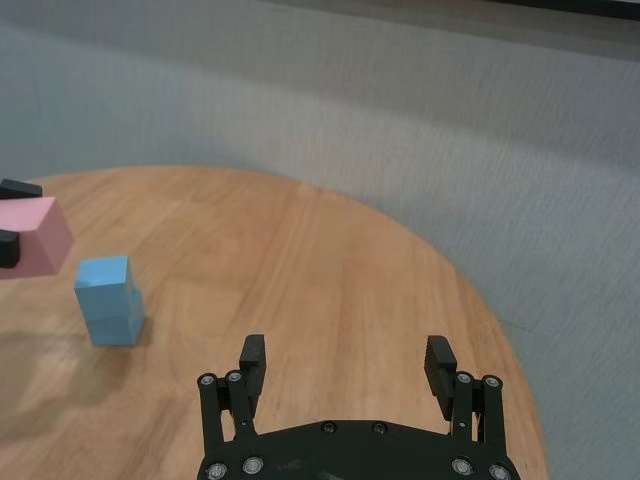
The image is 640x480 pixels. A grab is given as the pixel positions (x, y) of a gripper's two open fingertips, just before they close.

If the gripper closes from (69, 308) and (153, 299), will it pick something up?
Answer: Yes

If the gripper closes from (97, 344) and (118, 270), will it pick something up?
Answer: Yes

